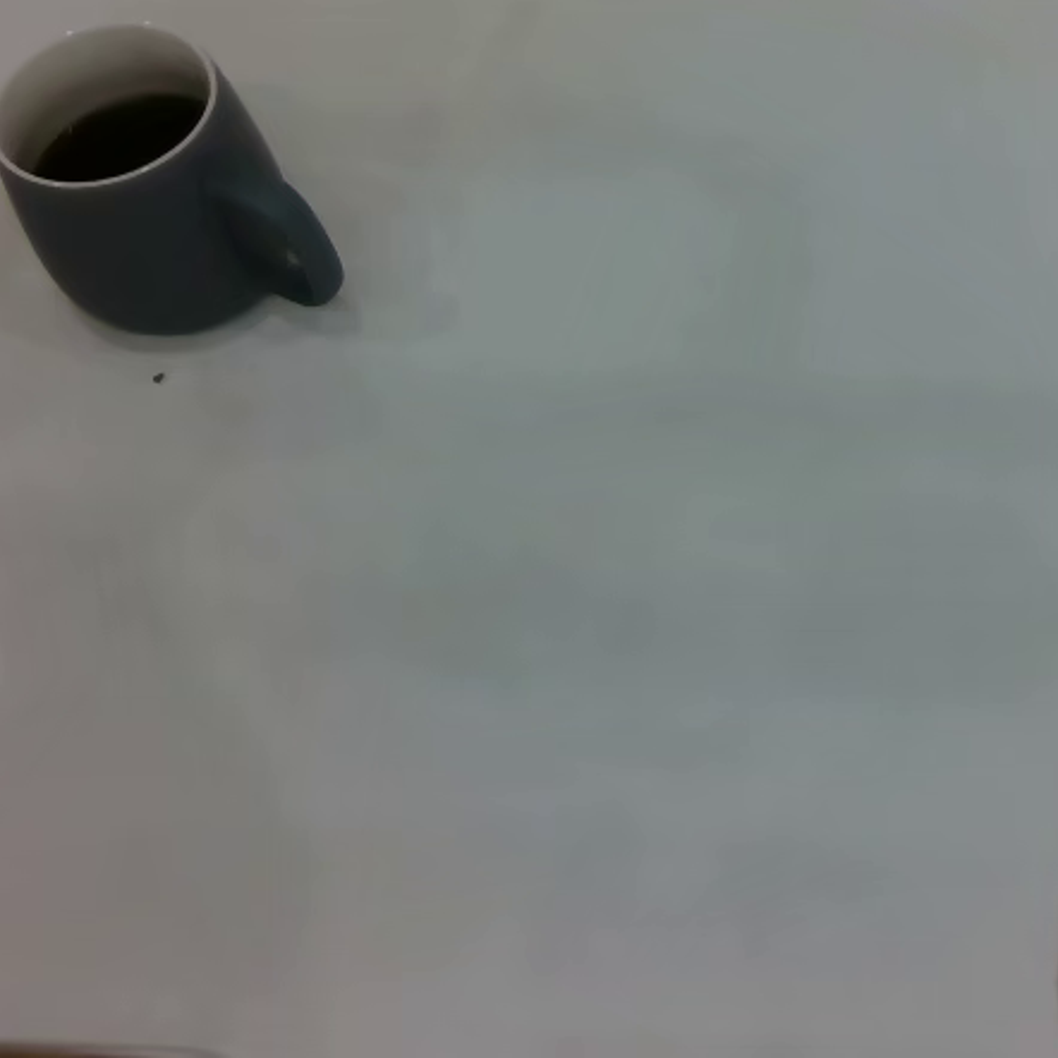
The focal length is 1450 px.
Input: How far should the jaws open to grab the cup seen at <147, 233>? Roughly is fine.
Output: The cup seen at <147, 233>: about 10cm.
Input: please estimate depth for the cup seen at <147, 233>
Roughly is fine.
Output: Depth: 53cm.
